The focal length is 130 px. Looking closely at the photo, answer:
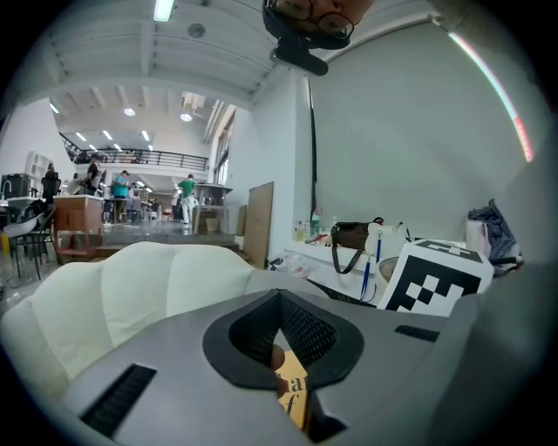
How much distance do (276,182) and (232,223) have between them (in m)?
1.063

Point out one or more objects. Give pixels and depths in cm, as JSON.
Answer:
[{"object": "dark handbag", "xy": [352, 233], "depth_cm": 85.5}, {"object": "white counter", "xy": [324, 276], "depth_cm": 87.3}]

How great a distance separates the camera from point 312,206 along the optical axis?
4.182ft

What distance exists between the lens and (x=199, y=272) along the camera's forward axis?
11.62 inches

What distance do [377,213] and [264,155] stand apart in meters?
1.408

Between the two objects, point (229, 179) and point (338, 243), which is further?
point (229, 179)

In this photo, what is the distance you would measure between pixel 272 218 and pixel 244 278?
109.9 cm

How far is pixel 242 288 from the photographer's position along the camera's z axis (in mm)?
298

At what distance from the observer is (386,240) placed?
0.578 meters

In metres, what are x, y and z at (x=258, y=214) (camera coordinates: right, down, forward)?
(-0.234, -0.121, 1.594)

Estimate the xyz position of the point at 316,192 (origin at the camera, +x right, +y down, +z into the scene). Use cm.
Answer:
(38.6, -32.0, 124.5)

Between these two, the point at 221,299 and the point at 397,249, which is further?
the point at 397,249

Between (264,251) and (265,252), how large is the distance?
15 millimetres

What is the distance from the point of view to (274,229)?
4.487 feet

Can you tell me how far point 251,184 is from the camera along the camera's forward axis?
1.846m

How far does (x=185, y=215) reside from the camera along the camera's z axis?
3.827 meters

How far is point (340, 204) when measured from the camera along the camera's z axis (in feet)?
3.415

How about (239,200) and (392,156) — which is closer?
(392,156)
